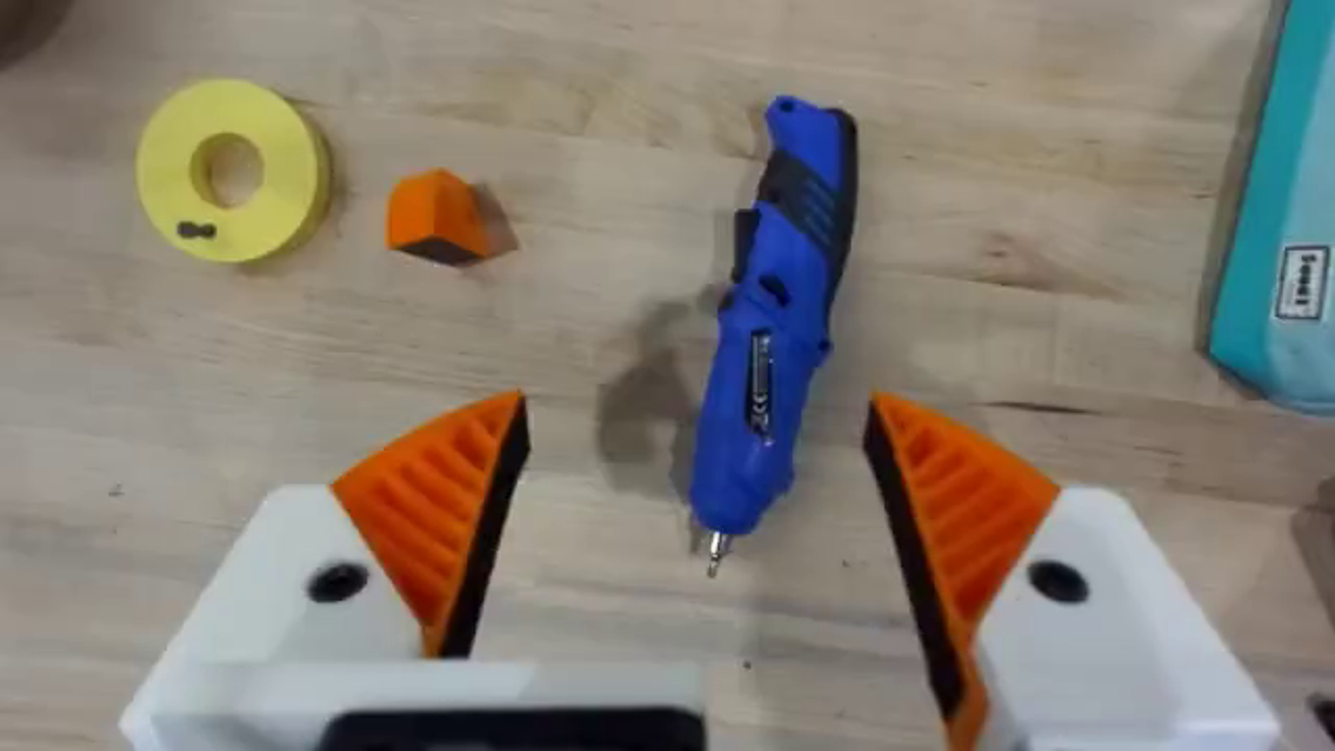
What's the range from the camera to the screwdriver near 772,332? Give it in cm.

I'd estimate 35 centimeters.

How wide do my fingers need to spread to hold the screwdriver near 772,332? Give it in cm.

About 5 centimeters.

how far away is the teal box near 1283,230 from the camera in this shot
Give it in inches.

Roughly 14 inches from the viewpoint.

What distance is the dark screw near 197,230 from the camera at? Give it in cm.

The depth is 36 centimeters.

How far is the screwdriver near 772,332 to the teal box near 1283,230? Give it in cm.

That's roughly 24 centimeters.

